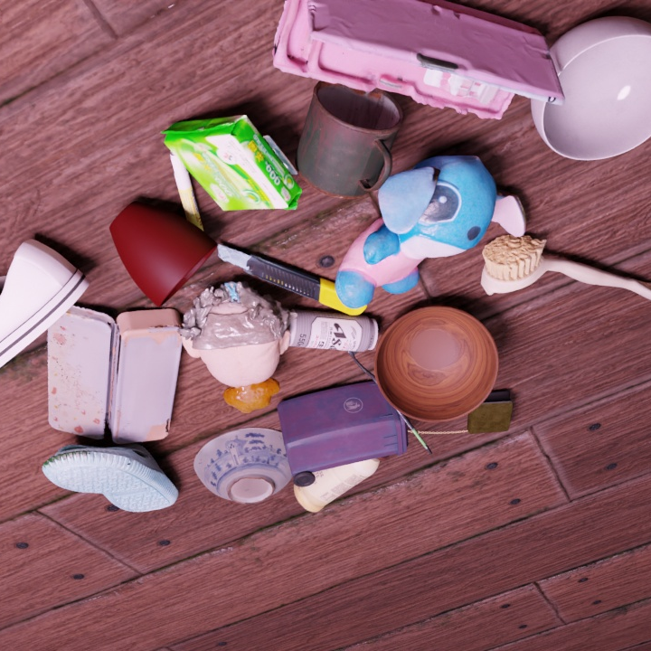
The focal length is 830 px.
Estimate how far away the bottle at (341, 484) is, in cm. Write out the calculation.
Endpoints: (303, 507), (378, 459)
Physical span ≈ 12.9 cm
Span in pixels = √((378 - 303)² + (507 - 459)²) = 89 px
Distance from the camera = focal length · physical span / span in pixels = 830 · 12.9 / 89 = 120.3 cm
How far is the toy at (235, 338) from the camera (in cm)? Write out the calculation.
Endpoints: (240, 281), (240, 410)
Physical span ≈ 14.6 cm
Span in pixels = 410 - 281 = 129 px
Distance from the camera = focal length · physical span / span in pixels = 830 · 14.6 / 129 = 93.9 cm
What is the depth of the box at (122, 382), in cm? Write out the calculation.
Endpoints: (123, 312), (123, 442)
Physical span ≈ 15.6 cm
Span in pixels = 442 - 312 = 130 px
Distance from the camera = focal length · physical span / span in pixels = 830 · 15.6 / 130 = 99.6 cm
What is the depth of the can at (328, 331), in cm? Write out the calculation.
Endpoints: (289, 327), (378, 335)
Physical span ≈ 10.6 cm
Span in pixels = √((378 - 289)² + (335 - 327)²) = 89 px
Distance from the camera = focal length · physical span / span in pixels = 830 · 10.6 / 89 = 98.9 cm
